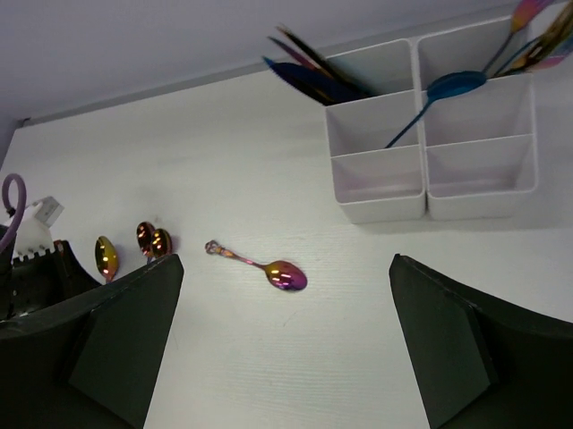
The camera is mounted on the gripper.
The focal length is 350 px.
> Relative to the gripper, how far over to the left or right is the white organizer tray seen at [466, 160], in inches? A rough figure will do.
7 to the right
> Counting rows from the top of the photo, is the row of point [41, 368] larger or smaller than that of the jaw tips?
larger
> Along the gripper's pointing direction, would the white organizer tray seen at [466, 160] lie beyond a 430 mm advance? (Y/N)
N
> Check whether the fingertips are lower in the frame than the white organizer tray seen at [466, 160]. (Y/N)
Y
